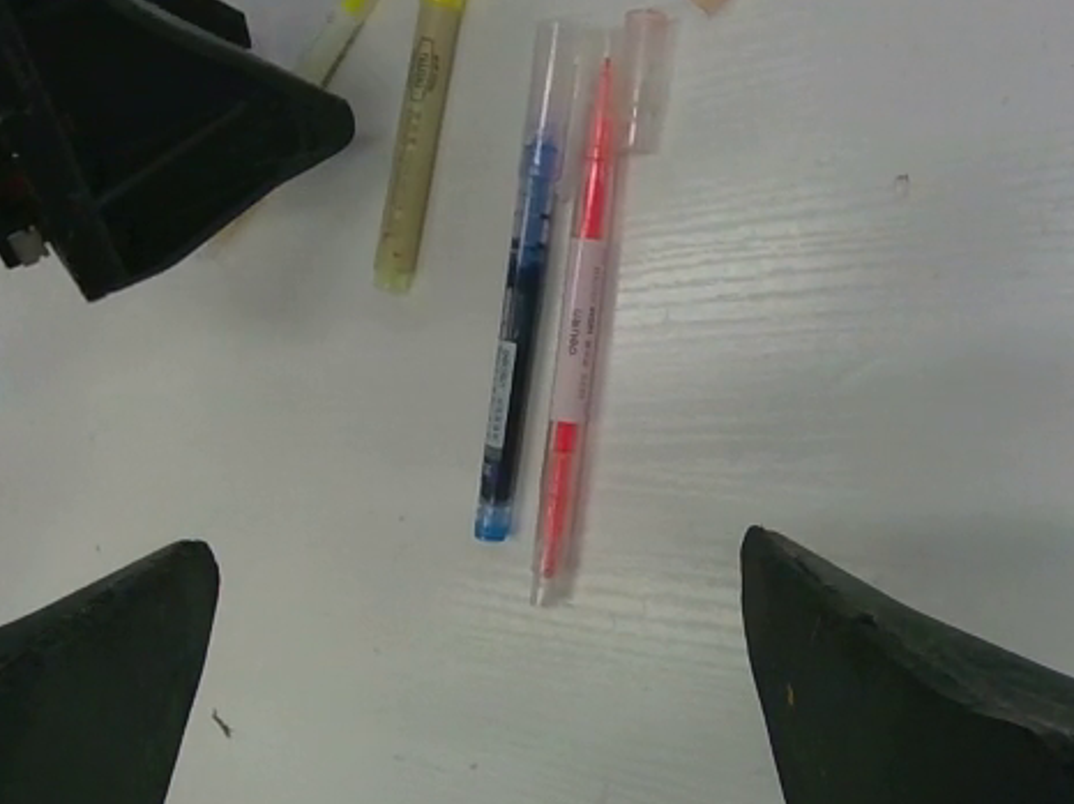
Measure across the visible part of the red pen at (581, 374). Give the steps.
Real size ~ 15.8 cm
Edge pixels: (544, 601), (643, 11)
Size in pixels = sqrt((643 - 544)**2 + (601 - 11)**2) = 598 px
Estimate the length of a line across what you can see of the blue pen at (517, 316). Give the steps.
Real size ~ 14.1 cm
Edge pixels: (478, 537), (569, 24)
Size in pixels = sqrt((569 - 478)**2 + (537 - 24)**2) = 521 px
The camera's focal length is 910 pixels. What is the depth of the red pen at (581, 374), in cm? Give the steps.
Distance = focal length * real size / size in pixels = 910 * 15.8 / 598 = 24.0 cm
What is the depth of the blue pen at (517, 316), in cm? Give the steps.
Distance = focal length * real size / size in pixels = 910 * 14.1 / 521 = 24.6 cm
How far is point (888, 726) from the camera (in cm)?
9.2
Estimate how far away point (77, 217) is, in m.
0.197
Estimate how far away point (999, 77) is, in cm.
18.6
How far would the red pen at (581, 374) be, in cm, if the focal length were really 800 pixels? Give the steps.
Distance = focal length * real size / size in pixels = 800 * 15.8 / 598 = 21.1 cm
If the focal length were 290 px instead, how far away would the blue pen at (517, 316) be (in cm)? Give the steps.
Distance = focal length * real size / size in pixels = 290 * 14.1 / 521 = 7.8 cm
